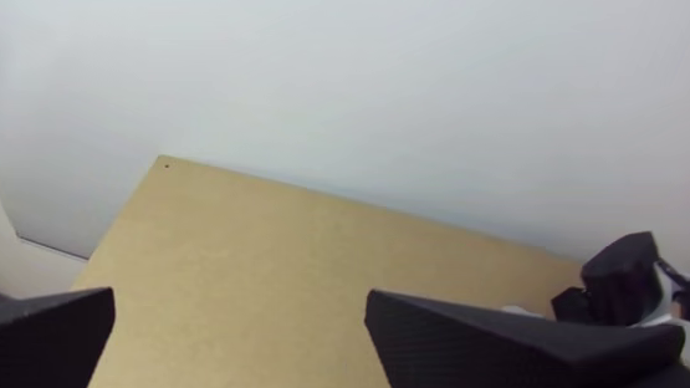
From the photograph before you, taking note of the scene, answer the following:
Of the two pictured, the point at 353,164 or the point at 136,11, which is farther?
the point at 353,164

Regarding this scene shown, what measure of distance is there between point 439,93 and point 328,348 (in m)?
0.377

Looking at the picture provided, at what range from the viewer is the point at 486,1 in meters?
0.518

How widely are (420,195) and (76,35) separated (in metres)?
0.614

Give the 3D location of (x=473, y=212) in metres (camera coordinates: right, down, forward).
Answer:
(0.229, 0.031, 0.739)

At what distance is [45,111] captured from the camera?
2.017 feet

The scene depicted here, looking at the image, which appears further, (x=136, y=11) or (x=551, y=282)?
(x=551, y=282)

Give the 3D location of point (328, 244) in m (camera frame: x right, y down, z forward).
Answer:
(-0.022, 0.072, 0.619)

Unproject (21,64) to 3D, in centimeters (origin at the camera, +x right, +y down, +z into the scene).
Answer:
(-53.6, -22.9, 55.6)

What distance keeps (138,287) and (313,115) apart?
13.60 inches

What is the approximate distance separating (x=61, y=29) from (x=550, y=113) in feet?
2.540

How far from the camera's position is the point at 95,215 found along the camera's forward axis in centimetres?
77.3

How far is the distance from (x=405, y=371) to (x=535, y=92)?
60.9 centimetres

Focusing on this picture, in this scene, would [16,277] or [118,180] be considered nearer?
[118,180]

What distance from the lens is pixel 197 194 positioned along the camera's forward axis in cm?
61.9

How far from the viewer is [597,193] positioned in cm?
70.8

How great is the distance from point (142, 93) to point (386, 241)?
441mm

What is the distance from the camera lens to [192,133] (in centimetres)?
64.7

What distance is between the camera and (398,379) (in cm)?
9.4

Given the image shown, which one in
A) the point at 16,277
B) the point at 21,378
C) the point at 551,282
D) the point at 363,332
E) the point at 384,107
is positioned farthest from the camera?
the point at 16,277

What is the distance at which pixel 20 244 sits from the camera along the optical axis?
870mm

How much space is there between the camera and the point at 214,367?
1.392 feet

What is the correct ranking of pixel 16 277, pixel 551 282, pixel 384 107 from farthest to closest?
1. pixel 16 277
2. pixel 551 282
3. pixel 384 107
